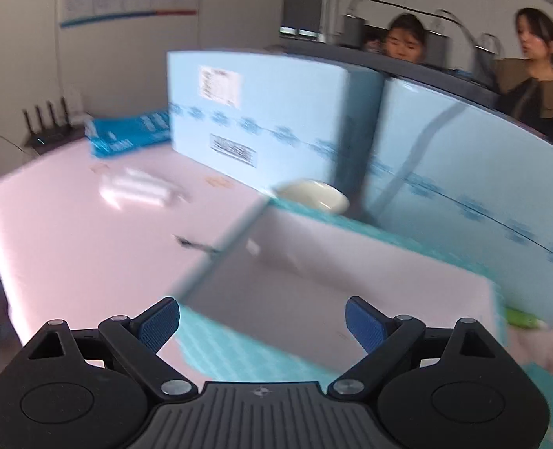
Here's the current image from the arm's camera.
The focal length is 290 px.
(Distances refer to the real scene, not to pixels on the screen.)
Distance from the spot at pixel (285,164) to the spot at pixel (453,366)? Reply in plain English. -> That's roughly 483mm.
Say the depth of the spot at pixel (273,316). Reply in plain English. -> It's about 352mm away.
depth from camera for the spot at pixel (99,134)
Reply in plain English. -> The camera is 691mm from the spot at pixel (99,134).
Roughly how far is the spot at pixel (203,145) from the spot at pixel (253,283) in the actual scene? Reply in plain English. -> Looks like 408mm.
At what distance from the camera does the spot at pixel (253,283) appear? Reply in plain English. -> Looks like 367mm.
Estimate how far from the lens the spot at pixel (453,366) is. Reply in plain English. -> Roughly 61mm from the viewpoint.
